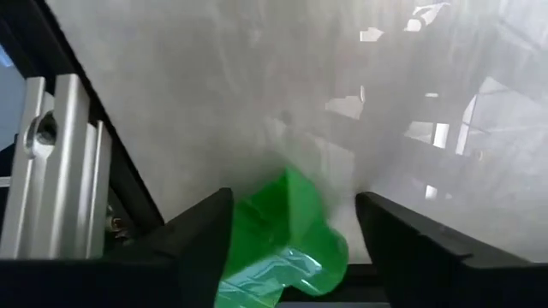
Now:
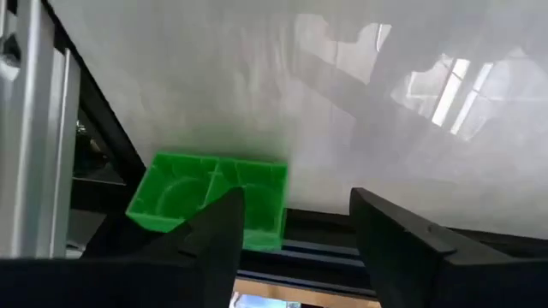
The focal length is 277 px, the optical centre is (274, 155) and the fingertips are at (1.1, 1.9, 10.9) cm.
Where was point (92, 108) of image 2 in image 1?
[120, 180]
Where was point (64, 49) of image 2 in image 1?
[97, 121]
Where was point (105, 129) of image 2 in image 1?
[131, 201]
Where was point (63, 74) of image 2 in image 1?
[95, 149]
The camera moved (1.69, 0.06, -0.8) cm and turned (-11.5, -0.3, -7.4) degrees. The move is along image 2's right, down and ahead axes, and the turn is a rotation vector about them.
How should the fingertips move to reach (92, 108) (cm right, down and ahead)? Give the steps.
Match in image 1: (120, 180)
Lens distortion: small
With the camera's turn undone = (120, 180) rotated by (11.5, 0.3, 7.4) degrees = (122, 104)
Shift in x = 122 - 92 = 30 px
Pixels from centre = 122 - 274 = -152 px
Depth = (focal length * move right - pixels from centre * move ahead) / shift = (277 * 1.69 - (-152) * (-0.8)) / 30 = (468.13 - 121.6) / 30 = 346.53 / 30 = 11.6 cm
Right of the camera = (x - centre x) * depth / focal length = (92 - 274) * 11.6 / 277 = -7.6 cm
Down from the camera = (y - centre y) * depth / focal length = (108 - 155) * 11.6 / 277 = -2.0 cm
Offset = (right, down, depth) - fingertips = (-7.6, -2.0, 11.6) - (1.1, 1.9, 10.9) = (-8.7, -3.9, 0.7) cm
Is that point where the fingertips would close? no
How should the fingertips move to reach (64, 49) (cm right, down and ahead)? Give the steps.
Match in image 1: (97, 121)
Lens distortion: small
With the camera's turn undone = (97, 121) rotated by (11.5, 0.3, 7.4) degrees = (99, 38)
Shift in x = 99 - 64 = 35 px
Pixels from centre = 99 - 274 = -175 px
Depth = (focal length * move right - pixels from centre * move ahead) / shift = (277 * 1.69 - (-175) * (-0.8)) / 35 = (468.13 - 140) / 35 = 328.13 / 35 = 9.4 cm
Right of the camera = (x - centre x) * depth / focal length = (64 - 274) * 9.4 / 277 = -7.1 cm
Down from the camera = (y - centre y) * depth / focal length = (49 - 155) * 9.4 / 277 = -3.6 cm
Offset = (right, down, depth) - fingertips = (-7.1, -3.6, 9.4) - (1.1, 1.9, 10.9) = (-8.2, -5.5, -1.5) cm
Is that point where the fingertips would close? no
